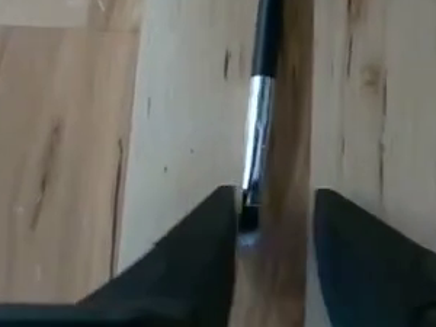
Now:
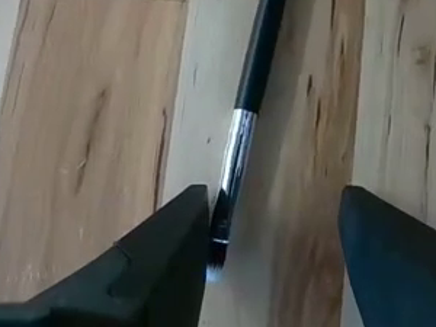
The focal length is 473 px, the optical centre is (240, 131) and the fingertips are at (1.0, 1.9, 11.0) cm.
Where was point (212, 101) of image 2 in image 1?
[168, 129]
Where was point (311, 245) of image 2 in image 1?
[272, 268]
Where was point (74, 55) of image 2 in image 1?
[27, 90]
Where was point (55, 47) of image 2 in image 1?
[7, 81]
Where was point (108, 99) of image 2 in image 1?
[62, 132]
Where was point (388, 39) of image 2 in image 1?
[338, 63]
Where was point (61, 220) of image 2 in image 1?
[18, 258]
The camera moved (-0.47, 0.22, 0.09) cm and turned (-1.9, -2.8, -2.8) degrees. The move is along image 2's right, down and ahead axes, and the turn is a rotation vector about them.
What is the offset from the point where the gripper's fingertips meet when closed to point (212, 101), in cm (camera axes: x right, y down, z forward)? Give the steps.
In image 1: (168, 129)
Lens distortion: small
Without the rotation = (168, 129) rotated by (1.9, 2.8, 2.8) degrees = (192, 110)
Shift in x = 192 - 212 = -20 px
Pixels from centre = 192 - 240 = -48 px
Depth = (focal length × move right - pixels from centre × move ahead) / shift = (473 × (-0.47) - (-48) × 0.09) / (-20) = (-222.31 - (-4.32)) / (-20) = -217.99 / (-20) = 10.9 cm
Right of the camera = (x - centre x) × depth / focal length = (212 - 240) × 10.9 / 473 = -0.6 cm
Down from the camera = (y - centre y) × depth / focal length = (101 - 131) × 10.9 / 473 = -0.7 cm
Offset = (right, down, depth) - fingertips = (-0.6, -0.7, 10.9) - (1.0, 1.9, 11.0) = (-1.6, -2.6, -0.1) cm
Would the fingertips close on that exact spot? no
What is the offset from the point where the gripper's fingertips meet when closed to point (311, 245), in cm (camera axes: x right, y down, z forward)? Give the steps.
In image 1: (272, 268)
Lens distortion: small
Without the rotation = (272, 268) rotated by (1.9, 2.8, 2.8) degrees = (289, 254)
Shift in x = 289 - 311 = -22 px
Pixels from centre = 289 - 240 = 49 px
Depth = (focal length × move right - pixels from centre × move ahead) / shift = (473 × (-0.47) - 49 × 0.09) / (-22) = (-222.31 - 4.41) / (-22) = -226.72 / (-22) = 10.3 cm
Right of the camera = (x - centre x) × depth / focal length = (311 - 240) × 10.3 / 473 = 1.5 cm
Down from the camera = (y - centre y) × depth / focal length = (245 - 131) × 10.3 / 473 = 2.5 cm
Offset = (right, down, depth) - fingertips = (1.5, 2.5, 10.3) - (1.0, 1.9, 11.0) = (0.5, 0.6, -0.7) cm
Would the fingertips close on that exact spot? yes
